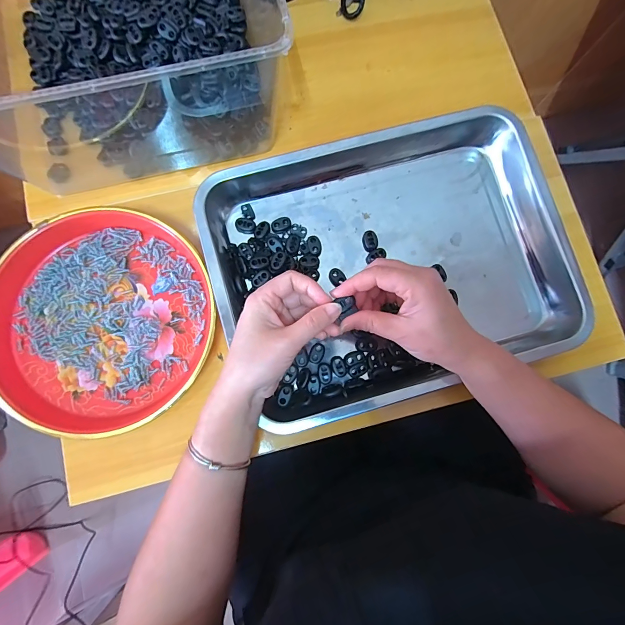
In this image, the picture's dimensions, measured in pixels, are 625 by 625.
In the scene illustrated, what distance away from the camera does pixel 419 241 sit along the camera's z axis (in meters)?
0.378

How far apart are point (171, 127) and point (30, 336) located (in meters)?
0.265

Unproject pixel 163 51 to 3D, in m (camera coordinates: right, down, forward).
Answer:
(-0.168, -0.294, 0.382)

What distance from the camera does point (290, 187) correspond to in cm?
38.0

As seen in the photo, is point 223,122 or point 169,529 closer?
point 169,529

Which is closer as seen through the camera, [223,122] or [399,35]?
[223,122]

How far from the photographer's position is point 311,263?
366 millimetres

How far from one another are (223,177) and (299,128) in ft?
0.411

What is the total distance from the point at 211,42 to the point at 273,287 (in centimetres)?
30.7

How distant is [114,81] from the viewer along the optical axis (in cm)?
36.9

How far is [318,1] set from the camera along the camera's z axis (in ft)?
1.503

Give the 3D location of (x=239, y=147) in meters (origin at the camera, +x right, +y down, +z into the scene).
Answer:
(-0.084, -0.189, 0.387)

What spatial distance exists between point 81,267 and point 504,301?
46.2 centimetres

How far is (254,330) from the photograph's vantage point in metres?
0.270

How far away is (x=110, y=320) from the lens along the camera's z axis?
0.351 m

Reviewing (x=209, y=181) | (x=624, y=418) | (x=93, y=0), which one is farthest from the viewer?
(x=624, y=418)

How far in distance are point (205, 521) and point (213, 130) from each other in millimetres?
380

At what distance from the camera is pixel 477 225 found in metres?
0.384

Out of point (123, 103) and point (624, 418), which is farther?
point (624, 418)

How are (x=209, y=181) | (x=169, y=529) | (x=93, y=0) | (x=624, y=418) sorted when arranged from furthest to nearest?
(x=624, y=418) → (x=93, y=0) → (x=209, y=181) → (x=169, y=529)

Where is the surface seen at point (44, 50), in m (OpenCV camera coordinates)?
(-0.326, -0.319, 0.412)

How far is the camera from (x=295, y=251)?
36.7 cm

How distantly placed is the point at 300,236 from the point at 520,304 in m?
0.256
